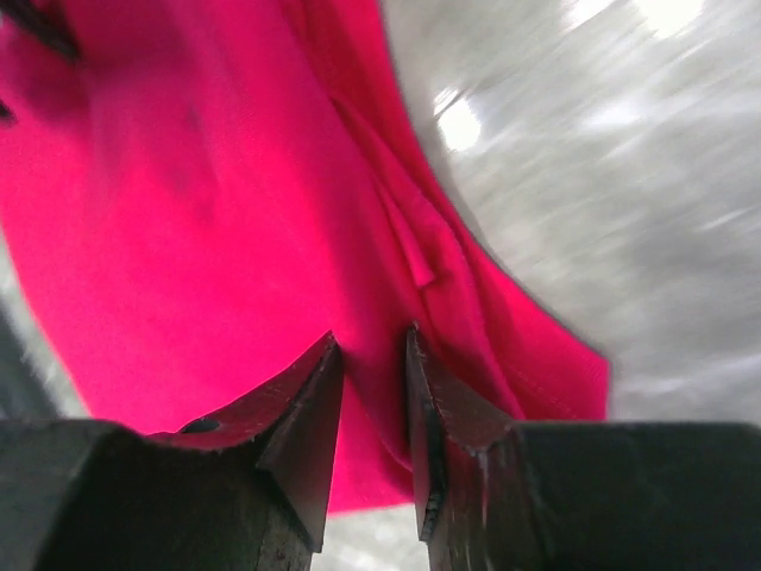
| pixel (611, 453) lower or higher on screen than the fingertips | lower |
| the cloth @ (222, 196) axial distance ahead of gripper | 5.5 centimetres |
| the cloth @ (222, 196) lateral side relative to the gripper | left |
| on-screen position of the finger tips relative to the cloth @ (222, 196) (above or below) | below |
